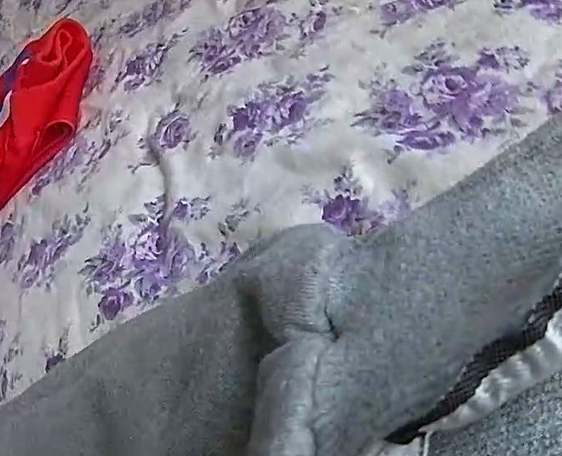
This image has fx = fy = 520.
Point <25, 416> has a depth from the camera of 203 millimeters.
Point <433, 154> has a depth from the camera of 189 millimeters.
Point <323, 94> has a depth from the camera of 242 millimeters.
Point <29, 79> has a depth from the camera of 374 millimeters.
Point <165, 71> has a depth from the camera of 339 millimeters.
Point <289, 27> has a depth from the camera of 293 millimeters.
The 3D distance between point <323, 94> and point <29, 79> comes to 262 millimeters.
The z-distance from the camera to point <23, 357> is 252 millimeters.
